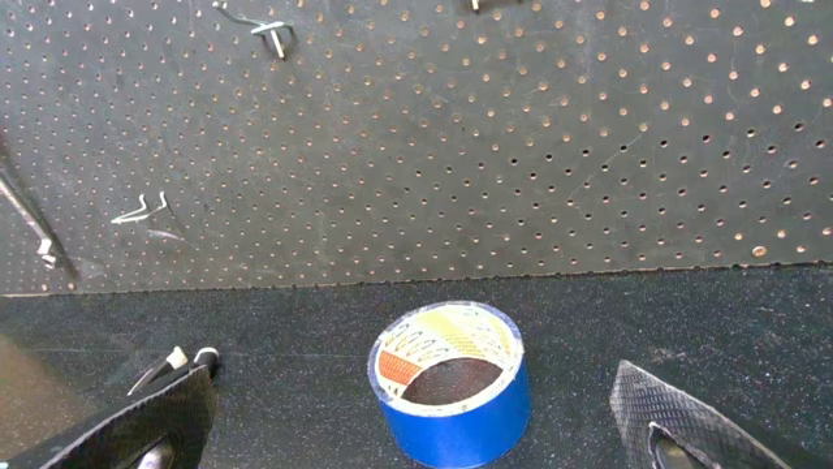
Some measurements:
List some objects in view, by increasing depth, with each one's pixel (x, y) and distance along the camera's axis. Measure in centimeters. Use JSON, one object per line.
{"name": "blue tape roll", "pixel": [475, 431], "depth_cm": 22.0}
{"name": "metal pegboard hook", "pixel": [262, 28], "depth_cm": 33.0}
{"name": "black pegboard", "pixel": [163, 145], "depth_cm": 40.5}
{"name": "metal pegboard hook", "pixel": [47, 252], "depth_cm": 51.9}

